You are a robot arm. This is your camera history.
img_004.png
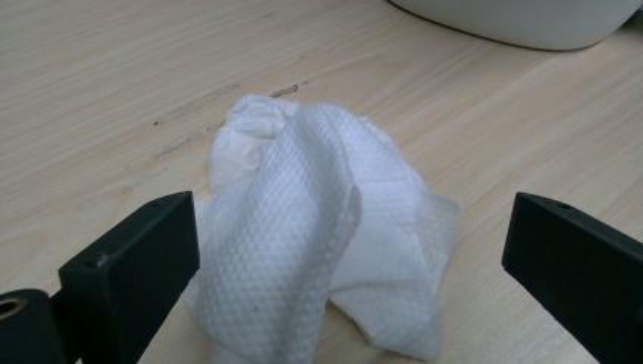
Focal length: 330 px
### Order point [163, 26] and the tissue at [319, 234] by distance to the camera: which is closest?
Measured from the camera, the closer of point [163, 26] and the tissue at [319, 234] is the tissue at [319, 234].

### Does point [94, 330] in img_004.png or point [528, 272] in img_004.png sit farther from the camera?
Depth comparison of point [94, 330] in img_004.png and point [528, 272] in img_004.png: the farther is point [528, 272] in img_004.png.

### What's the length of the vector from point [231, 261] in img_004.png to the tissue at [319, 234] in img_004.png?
distance from point [231, 261] in img_004.png to the tissue at [319, 234] in img_004.png is roughly 3.7 cm

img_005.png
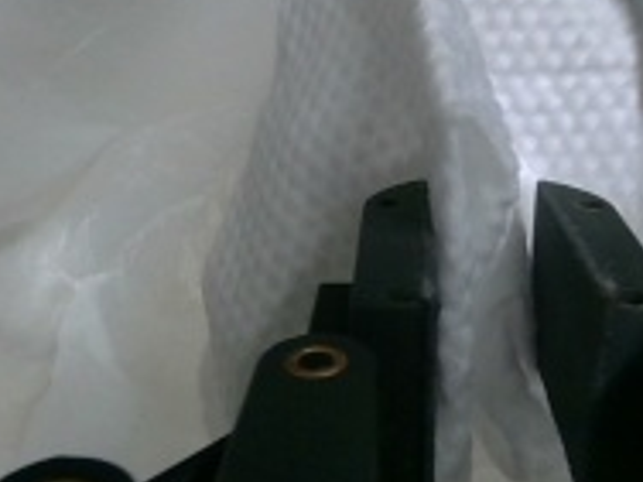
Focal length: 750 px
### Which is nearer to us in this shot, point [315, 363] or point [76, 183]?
Of point [315, 363] and point [76, 183], the lower depth value goes to point [315, 363].

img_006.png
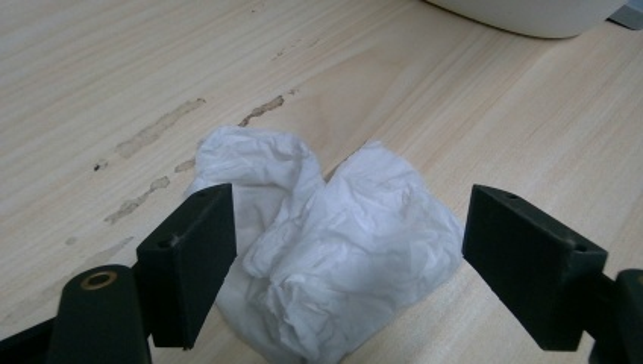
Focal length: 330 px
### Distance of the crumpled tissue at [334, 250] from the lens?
From the viewpoint of this photo, the crumpled tissue at [334, 250] is 12.5 cm away.

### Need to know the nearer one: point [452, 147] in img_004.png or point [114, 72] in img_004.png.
For point [452, 147] in img_004.png versus point [114, 72] in img_004.png, closer to the camera is point [452, 147] in img_004.png.

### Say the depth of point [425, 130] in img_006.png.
The distance between the lens and point [425, 130] in img_006.png is 16.4 cm.

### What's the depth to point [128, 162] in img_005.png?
The distance between the camera and point [128, 162] in img_005.png comes out to 26.7 cm.

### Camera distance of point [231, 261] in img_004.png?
The camera sees point [231, 261] in img_004.png at a depth of 12.7 cm.

